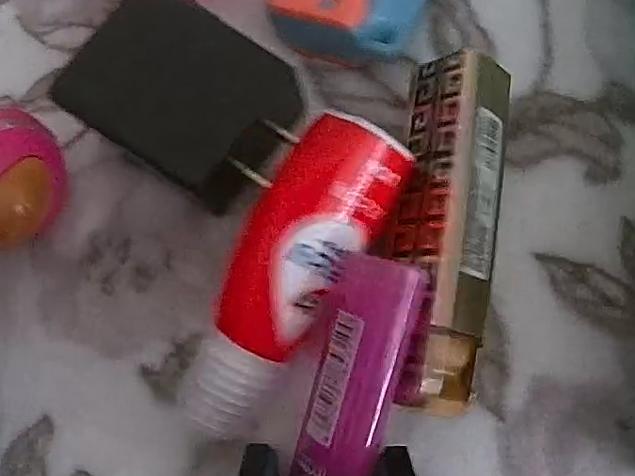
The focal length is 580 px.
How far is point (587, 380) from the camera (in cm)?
12.3
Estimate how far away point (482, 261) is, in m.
0.117
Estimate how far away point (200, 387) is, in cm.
12.4
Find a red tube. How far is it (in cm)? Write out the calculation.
Location: (327, 204)
Endpoints: (185, 409), (377, 129)
Size in the image = sqrt((377 - 185)^2 + (409 - 129)^2) = 340 px
Actual size ≈ 7.3 cm
Distance from the camera = focal length * actual size / size in the image = 580 * 7.3 / 340 = 12.5 cm
